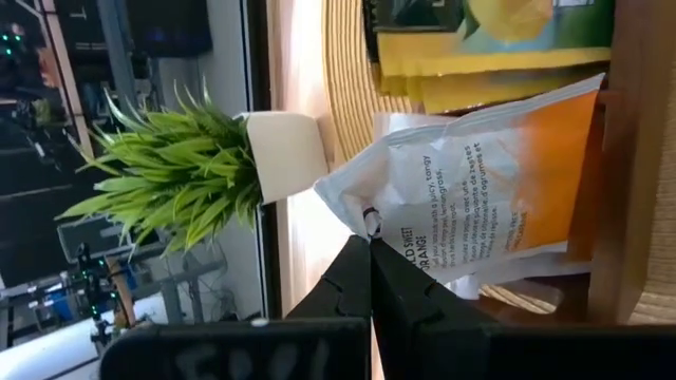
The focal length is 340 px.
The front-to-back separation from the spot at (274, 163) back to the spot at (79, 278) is 2753 millimeters.
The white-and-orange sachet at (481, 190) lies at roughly 102 millimeters from the camera.
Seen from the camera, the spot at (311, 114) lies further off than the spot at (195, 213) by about 72 millimeters.
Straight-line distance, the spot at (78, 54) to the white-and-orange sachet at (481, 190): 2841 millimeters.
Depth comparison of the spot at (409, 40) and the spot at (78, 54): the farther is the spot at (78, 54).
